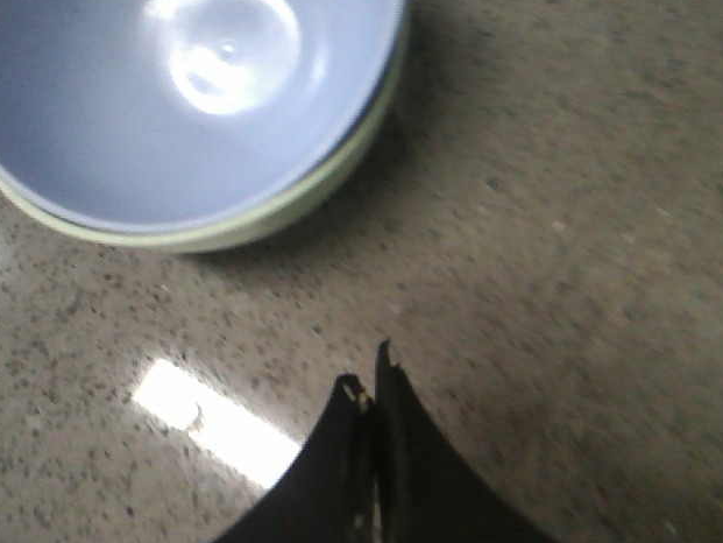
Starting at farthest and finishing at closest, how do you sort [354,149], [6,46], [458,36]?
[458,36] > [6,46] > [354,149]

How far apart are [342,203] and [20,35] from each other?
112 millimetres

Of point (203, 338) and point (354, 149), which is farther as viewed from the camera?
point (203, 338)

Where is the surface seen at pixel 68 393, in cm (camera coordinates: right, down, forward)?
(-10.0, 4.1, 19.8)

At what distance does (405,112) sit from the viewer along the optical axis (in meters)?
0.209

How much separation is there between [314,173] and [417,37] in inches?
4.07

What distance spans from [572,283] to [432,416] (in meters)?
0.061

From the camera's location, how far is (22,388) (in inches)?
7.91

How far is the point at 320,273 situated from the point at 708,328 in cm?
12.2

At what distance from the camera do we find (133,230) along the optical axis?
0.146m

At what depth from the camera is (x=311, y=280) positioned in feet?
0.643

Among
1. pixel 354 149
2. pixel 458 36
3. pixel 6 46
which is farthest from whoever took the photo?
pixel 458 36

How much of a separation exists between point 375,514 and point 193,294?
11.4 cm

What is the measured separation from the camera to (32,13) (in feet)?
0.582

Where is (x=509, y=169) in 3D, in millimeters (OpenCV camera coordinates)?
(51, -35, 196)

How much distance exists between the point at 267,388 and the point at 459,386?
62 millimetres

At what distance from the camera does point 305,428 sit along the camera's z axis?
0.182 m

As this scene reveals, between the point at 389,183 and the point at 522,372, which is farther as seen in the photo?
the point at 389,183

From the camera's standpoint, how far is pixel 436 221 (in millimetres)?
195

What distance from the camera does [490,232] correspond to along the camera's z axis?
7.51 inches

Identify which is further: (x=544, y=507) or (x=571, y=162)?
(x=571, y=162)

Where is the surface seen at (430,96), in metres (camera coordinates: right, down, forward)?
(0.025, -0.065, 0.209)

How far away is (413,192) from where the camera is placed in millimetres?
199
